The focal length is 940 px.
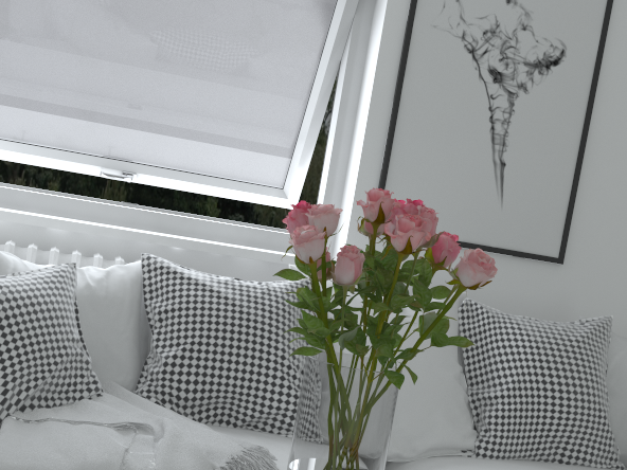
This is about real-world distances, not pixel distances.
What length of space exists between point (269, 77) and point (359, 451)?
2085 millimetres

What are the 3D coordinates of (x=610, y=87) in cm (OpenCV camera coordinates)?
(104, -52, 334)

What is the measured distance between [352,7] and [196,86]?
603mm

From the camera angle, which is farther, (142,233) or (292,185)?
(292,185)

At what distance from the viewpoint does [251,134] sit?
347 centimetres

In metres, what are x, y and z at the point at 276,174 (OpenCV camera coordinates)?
(-0.14, -0.23, 3.57)

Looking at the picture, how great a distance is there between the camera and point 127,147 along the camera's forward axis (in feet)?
11.3

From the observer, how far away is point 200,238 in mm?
3157

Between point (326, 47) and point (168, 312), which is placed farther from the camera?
point (326, 47)

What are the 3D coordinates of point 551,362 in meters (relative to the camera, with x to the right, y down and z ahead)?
(0.70, 0.38, 2.74)

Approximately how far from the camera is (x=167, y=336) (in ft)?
8.30

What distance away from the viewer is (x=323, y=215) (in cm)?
148

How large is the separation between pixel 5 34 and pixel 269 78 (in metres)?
0.89

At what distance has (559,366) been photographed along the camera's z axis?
2.74 m

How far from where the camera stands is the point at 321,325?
1.46 metres

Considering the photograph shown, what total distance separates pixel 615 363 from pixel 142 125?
181 cm

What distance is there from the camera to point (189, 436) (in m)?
2.12

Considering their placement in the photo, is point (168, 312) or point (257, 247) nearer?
point (168, 312)

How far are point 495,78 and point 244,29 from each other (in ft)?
2.85

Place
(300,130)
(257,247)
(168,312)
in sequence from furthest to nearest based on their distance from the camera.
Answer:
(300,130) > (257,247) > (168,312)

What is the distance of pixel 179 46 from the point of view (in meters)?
3.25

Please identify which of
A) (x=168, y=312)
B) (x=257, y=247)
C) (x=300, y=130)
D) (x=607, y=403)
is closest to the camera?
(x=168, y=312)

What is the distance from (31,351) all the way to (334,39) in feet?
5.33
